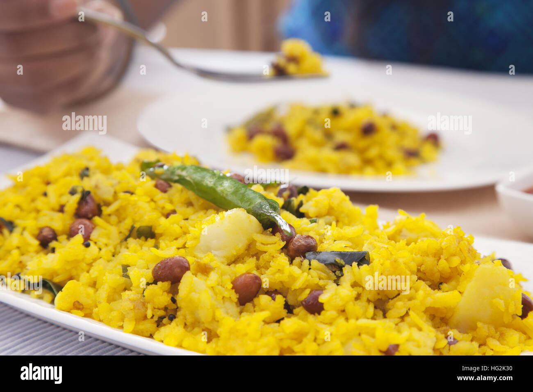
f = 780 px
What's the grasp width for the green chili pepper (cm)?
1.3 cm
Kindly provide the distance between the green chili pepper at (220, 191) and the yellow poha rice at (335, 140).
A) 38.5 cm
B) 18.5 cm
B) 18.5 cm
What's the overall length of the green chili pepper?
A) 4.6 cm
B) 6.4 cm
B) 6.4 cm
